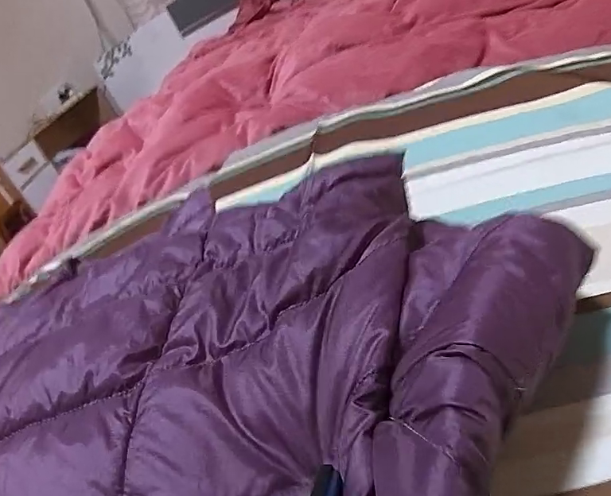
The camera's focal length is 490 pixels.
> Of point column 485, row 39 and point column 130, row 87, which has the smaller depth?
Point column 485, row 39.
> When you look at this picture and think about how far things are from the camera, which would you say is nearer, point column 445, row 215 or point column 158, row 161?
Point column 445, row 215.
> What's the range from the camera to point column 187, row 39?
225.7 cm.
> Tell me how far into the scene point column 65, row 52 sits, measured from the camera.
243.3 cm.
